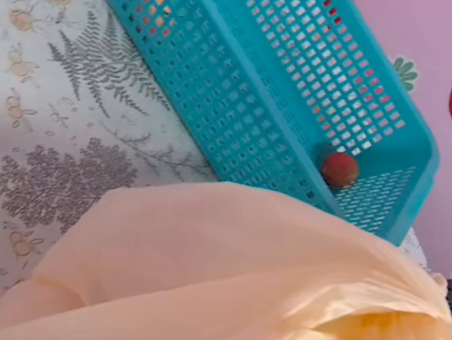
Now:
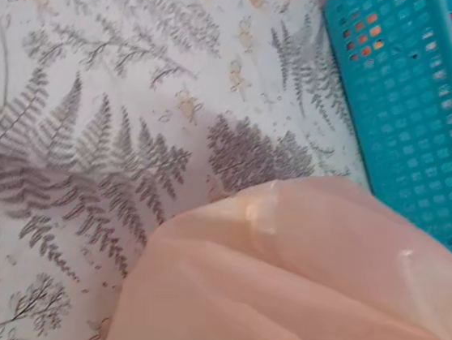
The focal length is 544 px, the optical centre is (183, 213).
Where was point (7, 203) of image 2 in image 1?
out of view
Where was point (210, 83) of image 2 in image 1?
out of view
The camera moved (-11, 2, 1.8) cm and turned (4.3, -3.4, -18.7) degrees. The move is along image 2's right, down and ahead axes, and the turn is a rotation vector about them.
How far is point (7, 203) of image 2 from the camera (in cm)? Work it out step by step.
In image 1: out of view, so can't triangulate
Depth ≈ 24.4 cm
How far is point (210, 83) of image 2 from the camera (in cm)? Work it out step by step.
In image 1: out of view, so can't triangulate
Depth ≈ 36.1 cm
